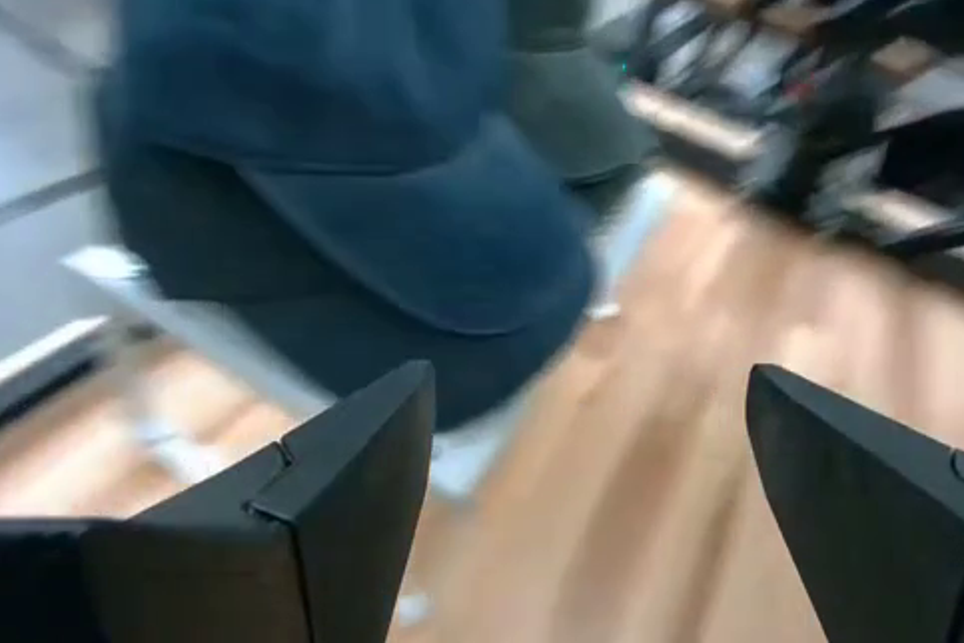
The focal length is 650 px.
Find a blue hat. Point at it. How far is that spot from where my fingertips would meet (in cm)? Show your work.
Where the fingertips would meet: pixel (591, 401), depth ≈ 11.0 cm
Blue hat: pixel (308, 70), depth ≈ 22.3 cm
Ahead = object depth - fingertip depth = 22.3 - 11.0 = 11.3 cm
Right of the fingertips ≈ -8.7 cm
Down from the fingertips ≈ -9.4 cm
Distance = sqrt(ahead^2 + right^2 + down^2) = sqrt(11.3^2 + (-8.7)^2 + (-9.4)^2) = 17.1 cm
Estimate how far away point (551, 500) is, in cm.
42.5
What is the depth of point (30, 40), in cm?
226.8
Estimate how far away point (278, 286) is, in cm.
26.9
